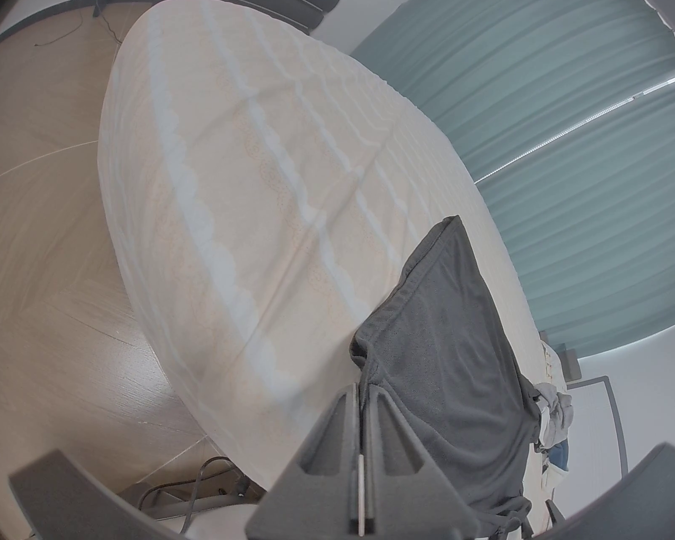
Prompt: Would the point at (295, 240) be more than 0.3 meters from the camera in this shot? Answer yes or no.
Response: No

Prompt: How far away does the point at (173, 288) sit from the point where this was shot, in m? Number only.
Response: 0.109

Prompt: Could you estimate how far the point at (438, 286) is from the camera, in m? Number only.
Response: 0.234

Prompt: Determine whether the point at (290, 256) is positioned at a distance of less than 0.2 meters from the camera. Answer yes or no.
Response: Yes

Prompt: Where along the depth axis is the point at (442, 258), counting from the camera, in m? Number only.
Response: 0.265

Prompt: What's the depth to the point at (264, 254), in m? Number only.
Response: 0.128

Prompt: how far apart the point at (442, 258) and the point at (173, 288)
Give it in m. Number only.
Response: 0.279

